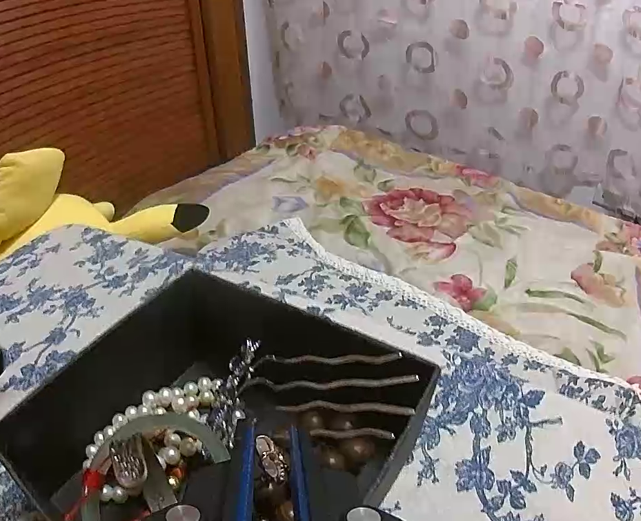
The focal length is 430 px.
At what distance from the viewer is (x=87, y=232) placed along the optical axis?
14.47 inches

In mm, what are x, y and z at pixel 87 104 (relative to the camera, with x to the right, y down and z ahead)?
(-520, -385, 836)

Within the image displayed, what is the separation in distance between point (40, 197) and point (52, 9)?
1.642 feet

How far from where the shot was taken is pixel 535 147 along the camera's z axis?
167.7 centimetres

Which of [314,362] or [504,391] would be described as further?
[504,391]

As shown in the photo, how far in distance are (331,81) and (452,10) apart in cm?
70.6

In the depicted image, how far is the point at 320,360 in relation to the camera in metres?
0.172

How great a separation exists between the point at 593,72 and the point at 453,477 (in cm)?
186.6

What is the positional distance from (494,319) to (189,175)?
939mm

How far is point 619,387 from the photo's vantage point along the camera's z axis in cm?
44.7

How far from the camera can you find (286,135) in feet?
4.265

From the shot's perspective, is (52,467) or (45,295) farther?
(45,295)

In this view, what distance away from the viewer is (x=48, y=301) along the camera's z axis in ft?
0.914

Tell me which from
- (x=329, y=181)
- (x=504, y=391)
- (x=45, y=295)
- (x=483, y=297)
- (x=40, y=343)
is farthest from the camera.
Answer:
(x=329, y=181)

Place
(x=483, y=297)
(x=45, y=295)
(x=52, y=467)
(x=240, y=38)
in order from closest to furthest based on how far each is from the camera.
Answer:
1. (x=52, y=467)
2. (x=45, y=295)
3. (x=483, y=297)
4. (x=240, y=38)

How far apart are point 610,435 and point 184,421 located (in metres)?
0.219

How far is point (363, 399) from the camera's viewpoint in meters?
0.166

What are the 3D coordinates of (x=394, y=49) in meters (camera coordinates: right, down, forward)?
(0.355, -0.975, 1.764)

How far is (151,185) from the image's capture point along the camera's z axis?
1.090m

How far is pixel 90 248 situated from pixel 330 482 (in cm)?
33.3

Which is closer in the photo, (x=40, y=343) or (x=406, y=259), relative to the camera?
(x=40, y=343)

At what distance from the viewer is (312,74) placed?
200.8 cm

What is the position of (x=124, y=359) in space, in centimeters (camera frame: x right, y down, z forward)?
(-8.9, 4.4, 17.5)
